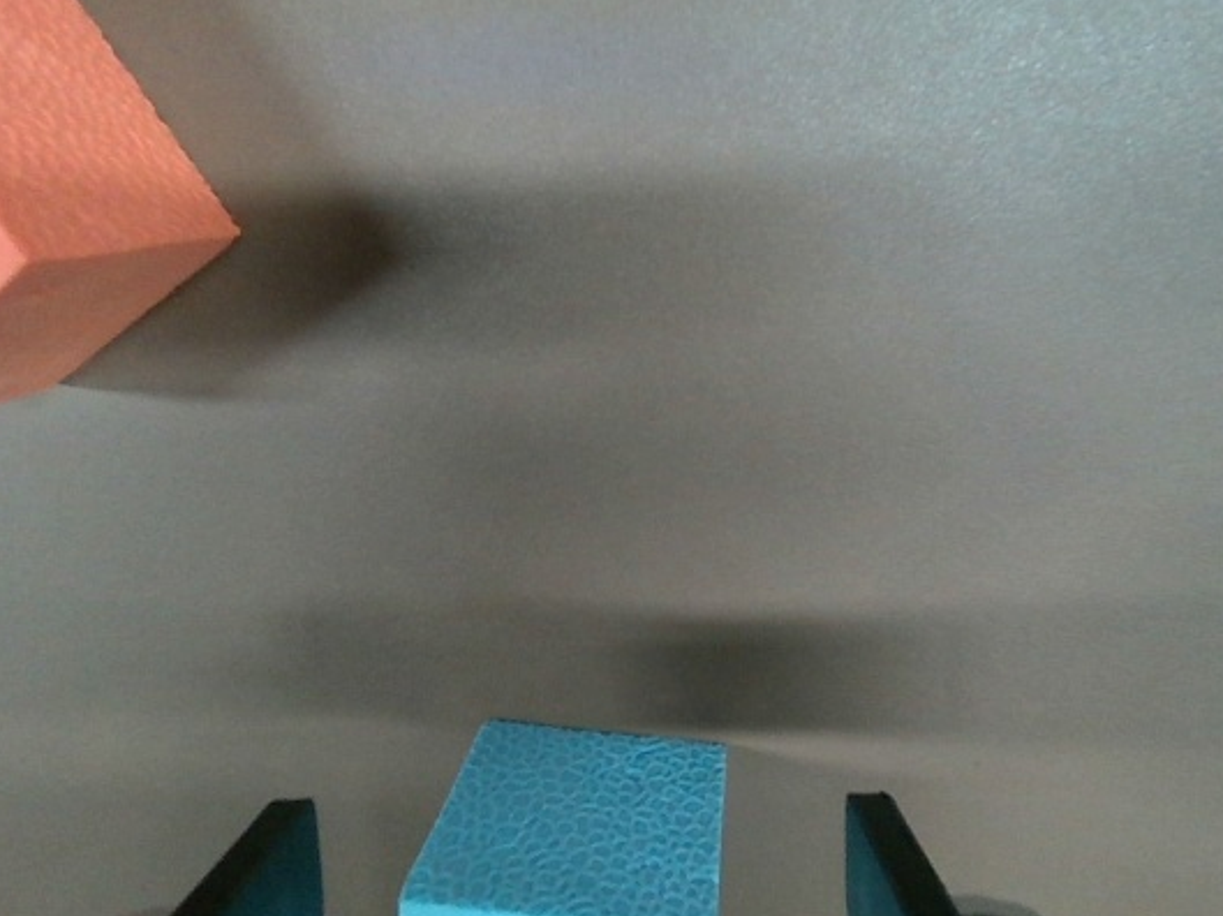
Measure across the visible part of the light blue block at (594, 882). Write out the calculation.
True size ≈ 6.0 cm
Endpoints: (409, 873), (721, 889)
Size in pixels = √((721 - 409)² + (889 - 873)²) = 312 px
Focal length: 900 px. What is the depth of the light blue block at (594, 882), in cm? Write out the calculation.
Distance = focal length · true size / size in pixels = 900 · 6.0 / 312 = 17.3 cm
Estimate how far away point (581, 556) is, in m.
0.200
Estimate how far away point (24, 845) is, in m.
0.250
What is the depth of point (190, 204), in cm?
17.5
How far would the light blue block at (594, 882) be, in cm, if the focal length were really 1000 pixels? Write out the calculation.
Distance = focal length · true size / size in pixels = 1000 · 6.0 / 312 = 19.2 cm
